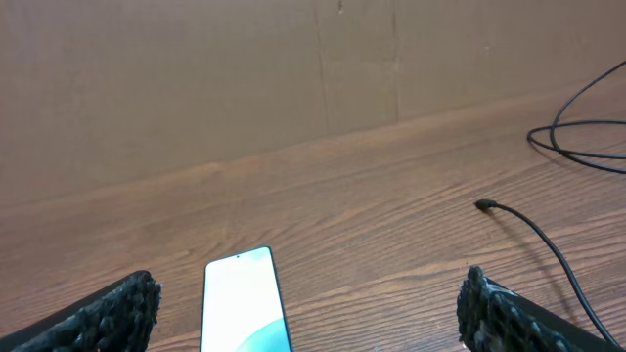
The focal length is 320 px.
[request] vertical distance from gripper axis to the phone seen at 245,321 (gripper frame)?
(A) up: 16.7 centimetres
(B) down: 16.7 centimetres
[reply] (B)
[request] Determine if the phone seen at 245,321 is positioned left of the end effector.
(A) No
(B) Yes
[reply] (B)
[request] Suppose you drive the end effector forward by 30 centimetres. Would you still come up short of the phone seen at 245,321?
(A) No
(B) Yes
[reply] (A)
